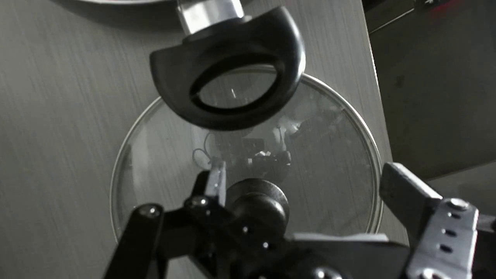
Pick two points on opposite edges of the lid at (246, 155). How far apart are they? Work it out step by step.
Actual size ≈ 24.2 cm
Edge pixels: (117, 156), (378, 154)
Size in pixels = sqrt((378 - 117)^2 + (156 - 154)^2) = 261 px
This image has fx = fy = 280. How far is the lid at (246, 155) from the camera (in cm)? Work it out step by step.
Distance from the camera = focal length * actual size / size in pixels = 280 * 24.2 / 261 = 26.0 cm
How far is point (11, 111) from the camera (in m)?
0.249
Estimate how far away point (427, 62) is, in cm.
121.8
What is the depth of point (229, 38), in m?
0.155
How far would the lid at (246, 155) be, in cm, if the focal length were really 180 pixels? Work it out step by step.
Distance from the camera = focal length * actual size / size in pixels = 180 * 24.2 / 261 = 16.7 cm
